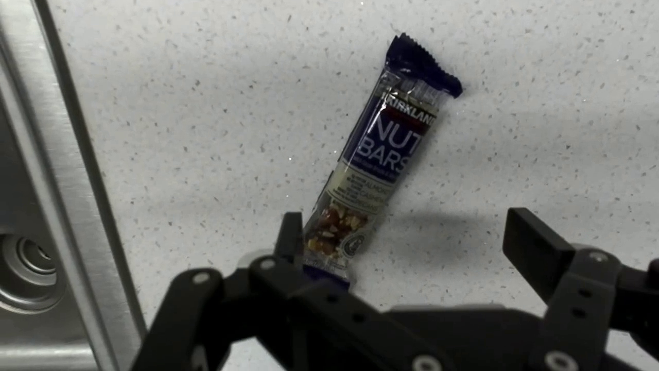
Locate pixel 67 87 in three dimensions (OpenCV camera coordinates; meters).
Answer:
(-0.156, -0.055, 0.221)

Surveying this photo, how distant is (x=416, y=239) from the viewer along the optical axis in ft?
0.81

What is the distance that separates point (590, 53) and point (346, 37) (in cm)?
13.4

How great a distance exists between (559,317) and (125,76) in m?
0.24

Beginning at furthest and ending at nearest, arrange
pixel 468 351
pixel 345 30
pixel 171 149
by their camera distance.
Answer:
pixel 171 149 > pixel 345 30 > pixel 468 351

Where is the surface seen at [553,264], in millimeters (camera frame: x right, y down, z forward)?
(73, 27, 124)

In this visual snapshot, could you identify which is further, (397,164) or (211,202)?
(211,202)

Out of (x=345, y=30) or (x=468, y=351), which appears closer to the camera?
(x=468, y=351)

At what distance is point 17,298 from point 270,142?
1.433ft

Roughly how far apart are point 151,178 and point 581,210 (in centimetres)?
27.3

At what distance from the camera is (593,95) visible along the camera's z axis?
213 mm

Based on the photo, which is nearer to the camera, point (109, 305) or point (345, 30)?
point (345, 30)

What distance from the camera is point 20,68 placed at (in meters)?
0.22

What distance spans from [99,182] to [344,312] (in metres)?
0.22

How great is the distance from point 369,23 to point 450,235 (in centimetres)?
14.0

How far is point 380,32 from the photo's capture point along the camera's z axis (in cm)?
20.5

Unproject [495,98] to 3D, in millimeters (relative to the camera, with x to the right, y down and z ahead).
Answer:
(93, -48, 215)

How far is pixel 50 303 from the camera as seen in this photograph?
17.53 inches

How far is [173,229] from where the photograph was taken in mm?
252

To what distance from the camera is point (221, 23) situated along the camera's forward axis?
206 millimetres

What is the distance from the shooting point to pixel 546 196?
0.23 m

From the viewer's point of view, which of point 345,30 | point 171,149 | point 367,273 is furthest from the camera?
point 367,273

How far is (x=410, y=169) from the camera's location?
232 millimetres
